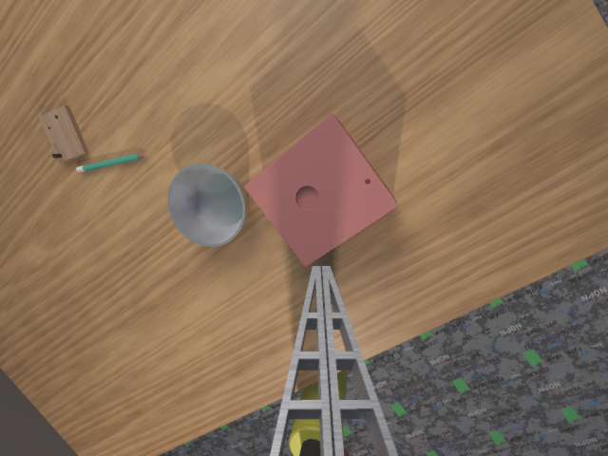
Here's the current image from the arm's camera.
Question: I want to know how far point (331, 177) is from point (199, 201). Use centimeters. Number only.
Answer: 22.1

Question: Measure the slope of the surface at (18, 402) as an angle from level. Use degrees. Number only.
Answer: 90

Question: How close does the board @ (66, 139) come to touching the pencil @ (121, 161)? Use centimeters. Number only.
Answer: 1.4

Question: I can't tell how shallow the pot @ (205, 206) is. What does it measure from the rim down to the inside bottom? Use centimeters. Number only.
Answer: 4.5

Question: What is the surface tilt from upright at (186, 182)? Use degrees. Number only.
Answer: 17

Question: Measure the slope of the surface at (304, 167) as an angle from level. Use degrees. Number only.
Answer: 0

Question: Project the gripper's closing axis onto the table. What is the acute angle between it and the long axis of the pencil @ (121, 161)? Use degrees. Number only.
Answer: 11

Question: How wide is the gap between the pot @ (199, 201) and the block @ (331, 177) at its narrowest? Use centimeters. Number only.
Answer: 1.7

